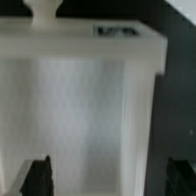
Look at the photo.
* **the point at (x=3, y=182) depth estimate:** 122 millimetres.
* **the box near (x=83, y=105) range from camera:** 111 millimetres.
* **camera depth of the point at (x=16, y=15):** 96 millimetres.
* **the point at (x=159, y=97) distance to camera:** 111 millimetres.
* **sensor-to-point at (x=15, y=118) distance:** 111 millimetres.
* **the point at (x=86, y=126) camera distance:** 115 millimetres.
